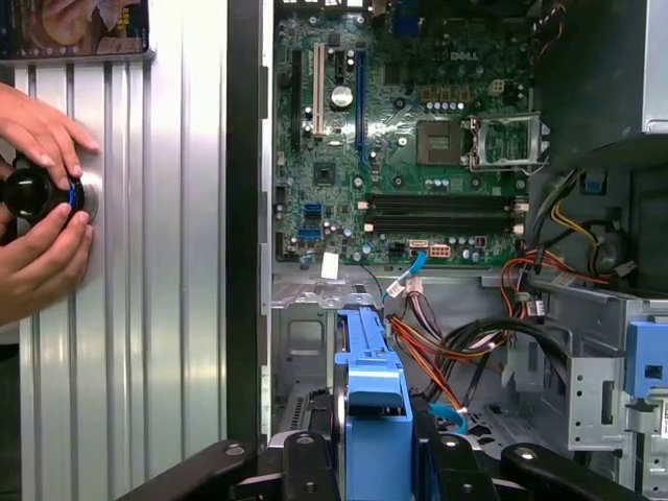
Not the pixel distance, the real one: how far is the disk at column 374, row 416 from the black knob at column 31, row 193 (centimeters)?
Approx. 41.0 cm.
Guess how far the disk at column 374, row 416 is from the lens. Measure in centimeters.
Approx. 13.1 cm.
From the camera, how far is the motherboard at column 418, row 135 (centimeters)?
Approx. 40.6 cm.
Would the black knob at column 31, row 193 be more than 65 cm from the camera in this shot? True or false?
False.
